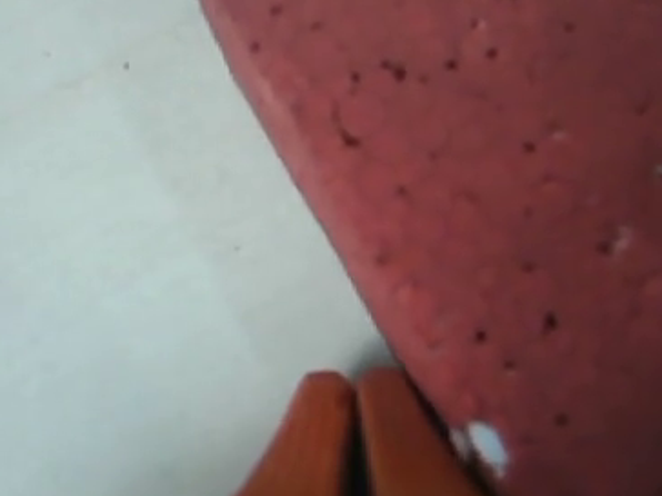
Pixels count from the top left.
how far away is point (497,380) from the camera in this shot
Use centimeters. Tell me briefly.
The photo places point (497,380) at a depth of 9.0 centimetres.

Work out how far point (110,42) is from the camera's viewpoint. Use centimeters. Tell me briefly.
Along the camera's viewing axis, point (110,42) is 14.0 centimetres out.

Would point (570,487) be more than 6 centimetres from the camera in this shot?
Yes.

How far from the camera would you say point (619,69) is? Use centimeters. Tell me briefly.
The distance from the camera to point (619,69) is 9.7 centimetres.

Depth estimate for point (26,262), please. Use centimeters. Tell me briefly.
Point (26,262) appears at a camera distance of 13.2 centimetres.

